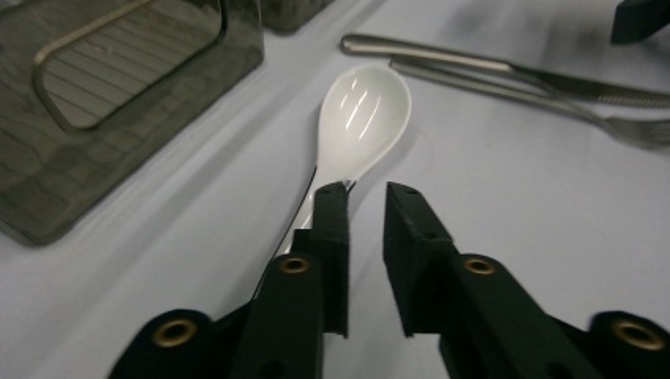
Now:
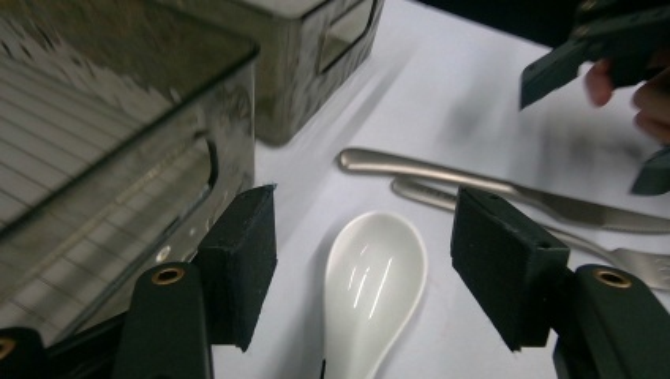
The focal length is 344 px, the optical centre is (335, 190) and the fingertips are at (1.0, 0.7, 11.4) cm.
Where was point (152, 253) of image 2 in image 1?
[167, 78]
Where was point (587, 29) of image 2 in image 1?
out of view
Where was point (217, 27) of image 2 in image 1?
out of view
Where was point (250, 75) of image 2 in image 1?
out of view
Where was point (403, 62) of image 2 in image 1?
out of view
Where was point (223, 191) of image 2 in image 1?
[234, 49]
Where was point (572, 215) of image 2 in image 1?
[570, 90]
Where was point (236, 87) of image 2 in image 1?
out of view
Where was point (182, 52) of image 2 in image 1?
out of view
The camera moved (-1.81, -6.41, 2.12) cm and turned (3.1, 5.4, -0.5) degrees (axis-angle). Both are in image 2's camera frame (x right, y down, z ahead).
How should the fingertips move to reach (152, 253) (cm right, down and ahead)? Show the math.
Same point in image 1: (167, 78)
Lens distortion: small
With the camera's turn undone = (167, 78) rotated by (-3.1, -5.4, 0.5) degrees = (129, 91)
Shift in y = 91 - 253 = -162 px
Pixels from centre = 91 - 190 = -99 px
Depth = (focal length * move down - pixels from centre * move ahead) / shift = (344 * (-6.41) - (-99) * 2.12) / (-162) = (-2205.04 - (-209.88)) / (-162) = -1995.16 / (-162) = 12.3 cm
Right of the camera = (x - centre x) * depth / focal length = (152 - 335) * 12.3 / 344 = -6.5 cm
Down from the camera = (y - centre y) * depth / focal length = (253 - 190) * 12.3 / 344 = 2.3 cm
From the fingertips = (right, down, depth) - fingertips = (-6.5, 2.3, 12.3) - (1.0, 0.7, 11.4) = (-7.5, 1.6, 0.9) cm
Between the fingers? no
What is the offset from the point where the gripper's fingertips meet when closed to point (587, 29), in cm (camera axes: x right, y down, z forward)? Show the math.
Same point in image 1: out of view, so can't triangulate
Depth by eye ~ 18.8 cm
Right of the camera ~ 13.9 cm
Down from the camera ~ -8.9 cm
From the fingertips = (right, down, depth) - fingertips = (13.9, -8.9, 18.8) - (1.0, 0.7, 11.4) = (12.9, -9.6, 7.4) cm
Between the fingers? no
